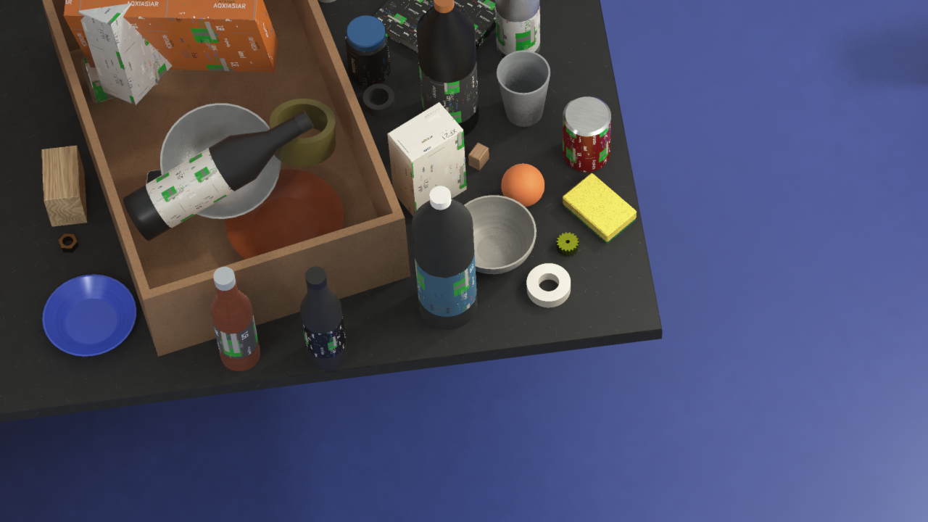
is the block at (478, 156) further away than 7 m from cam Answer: Nope
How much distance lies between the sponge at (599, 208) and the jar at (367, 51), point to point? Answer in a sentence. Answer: The real-world distance between the sponge at (599, 208) and the jar at (367, 51) is approximately 0.44 m.
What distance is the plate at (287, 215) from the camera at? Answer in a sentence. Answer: The distance between the lens and the plate at (287, 215) is 4.16 m.
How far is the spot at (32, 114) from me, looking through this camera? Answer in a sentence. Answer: The spot at (32, 114) is at a depth of 4.28 m.
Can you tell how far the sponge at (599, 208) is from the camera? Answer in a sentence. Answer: Looking through the camera, the sponge at (599, 208) is about 4.12 m away.
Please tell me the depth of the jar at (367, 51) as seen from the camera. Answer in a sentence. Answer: From the viewpoint of this photo, the jar at (367, 51) is 4.20 m away.
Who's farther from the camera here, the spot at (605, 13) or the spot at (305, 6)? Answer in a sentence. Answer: As for the spot at (605, 13) and the spot at (305, 6), the farther away is the spot at (605, 13).
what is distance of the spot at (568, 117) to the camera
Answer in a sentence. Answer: The spot at (568, 117) has a depth from the camera of 4.11 m.
